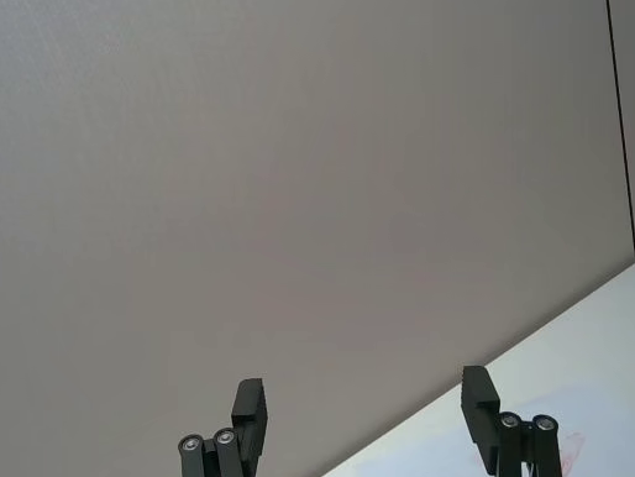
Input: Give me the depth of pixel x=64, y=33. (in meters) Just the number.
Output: 0.267
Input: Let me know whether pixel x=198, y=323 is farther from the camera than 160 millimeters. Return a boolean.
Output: True
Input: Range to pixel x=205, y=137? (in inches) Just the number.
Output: 12.2
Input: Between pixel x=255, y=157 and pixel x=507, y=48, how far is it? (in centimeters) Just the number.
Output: 25.2
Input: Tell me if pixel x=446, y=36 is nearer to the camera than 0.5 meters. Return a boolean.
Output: True
